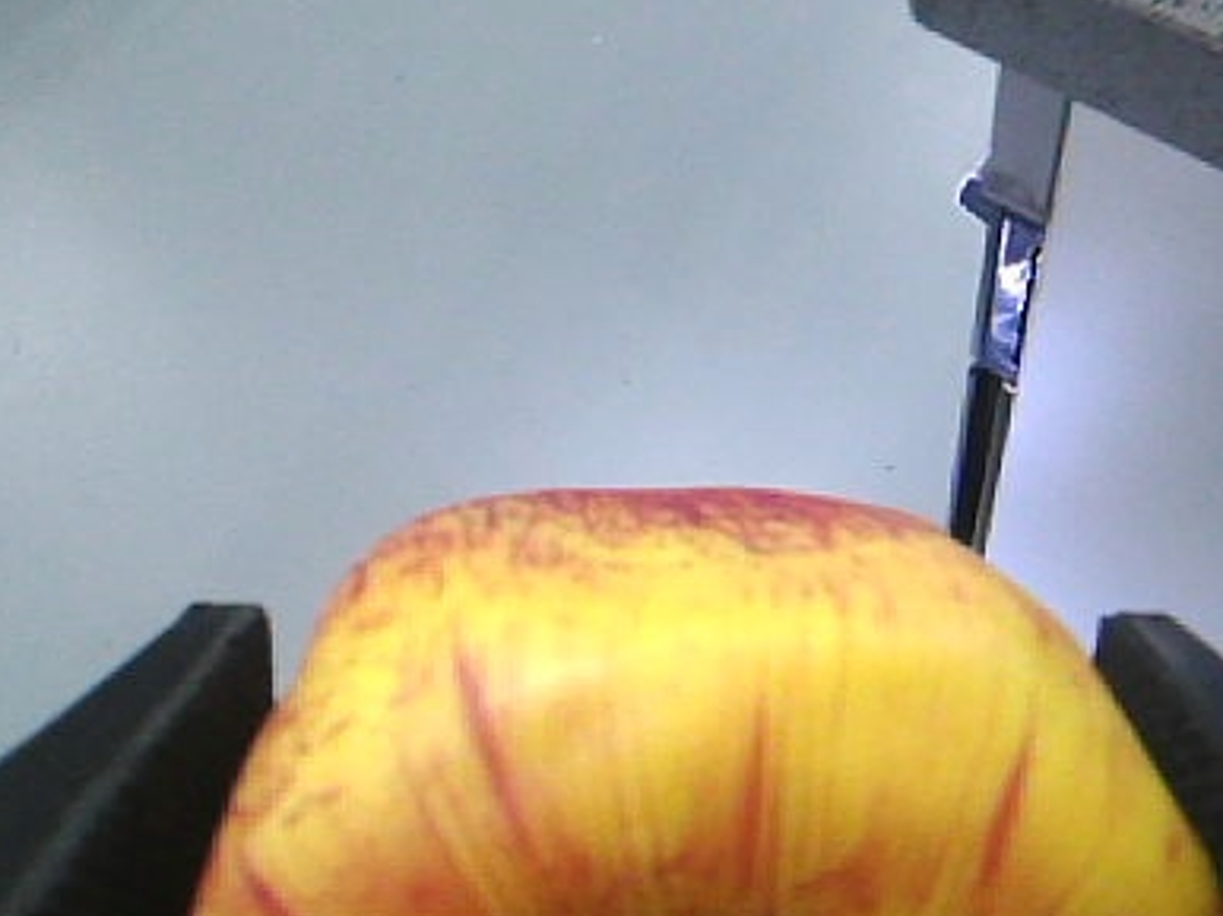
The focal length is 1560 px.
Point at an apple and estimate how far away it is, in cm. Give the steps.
Location: (670, 816)
Opposite edges: (229, 814), (1180, 814)
Size in pixels = 1180 − 229 = 951 px
Actual size ≈ 5.1 cm
Depth = focal length × actual size / size in pixels = 1560 × 5.1 / 951 = 8.4 cm
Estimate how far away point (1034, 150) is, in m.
0.377
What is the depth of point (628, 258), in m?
1.252
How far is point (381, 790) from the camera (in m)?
0.080
